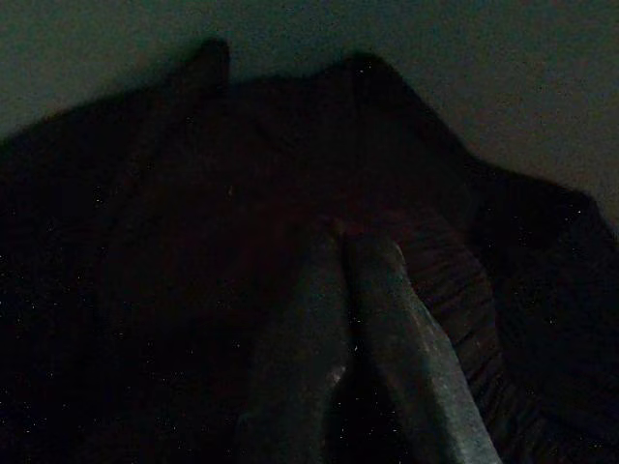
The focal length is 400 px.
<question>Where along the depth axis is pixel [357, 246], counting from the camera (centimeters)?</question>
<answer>8 cm</answer>
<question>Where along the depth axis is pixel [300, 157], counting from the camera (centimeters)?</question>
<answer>16 cm</answer>
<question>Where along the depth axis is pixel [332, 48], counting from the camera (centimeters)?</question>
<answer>18 cm</answer>
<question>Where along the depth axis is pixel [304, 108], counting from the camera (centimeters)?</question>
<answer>18 cm</answer>
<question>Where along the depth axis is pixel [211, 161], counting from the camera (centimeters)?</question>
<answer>15 cm</answer>
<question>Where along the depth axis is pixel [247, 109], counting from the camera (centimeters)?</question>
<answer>17 cm</answer>
